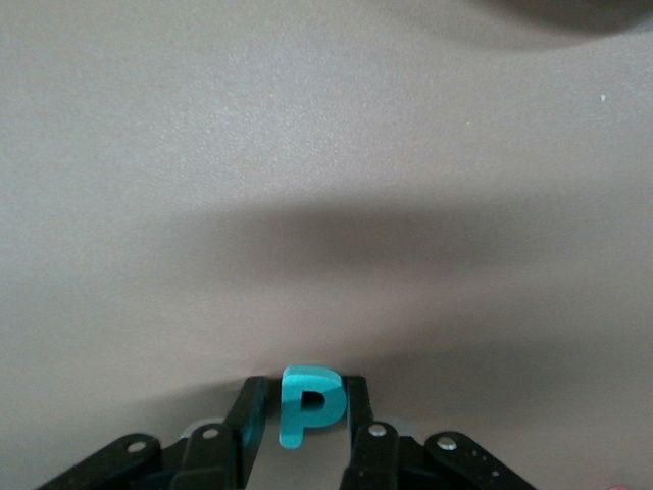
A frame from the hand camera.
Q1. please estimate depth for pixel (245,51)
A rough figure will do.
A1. 135 millimeters, roughly.

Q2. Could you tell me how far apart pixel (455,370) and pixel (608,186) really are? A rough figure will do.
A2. ~89 millimeters

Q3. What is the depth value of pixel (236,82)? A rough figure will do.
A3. Looks like 137 millimeters.

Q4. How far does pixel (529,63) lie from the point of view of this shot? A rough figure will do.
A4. 137 millimeters.

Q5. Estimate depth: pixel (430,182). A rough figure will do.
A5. The camera is 143 millimeters from pixel (430,182).

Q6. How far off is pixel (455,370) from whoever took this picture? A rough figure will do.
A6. Roughly 155 millimeters from the viewpoint.

